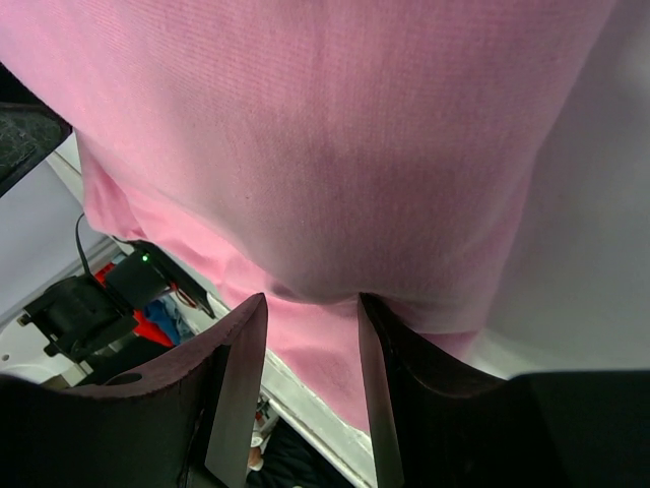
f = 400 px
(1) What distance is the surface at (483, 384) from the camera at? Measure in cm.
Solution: 6.6 cm
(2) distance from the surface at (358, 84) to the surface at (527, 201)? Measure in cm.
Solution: 4.2 cm
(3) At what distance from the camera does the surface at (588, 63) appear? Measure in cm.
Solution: 5.9 cm
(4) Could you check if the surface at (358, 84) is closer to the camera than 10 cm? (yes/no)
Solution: yes
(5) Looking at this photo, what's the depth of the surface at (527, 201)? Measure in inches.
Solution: 3.2 in
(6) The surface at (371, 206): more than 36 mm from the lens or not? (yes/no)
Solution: yes
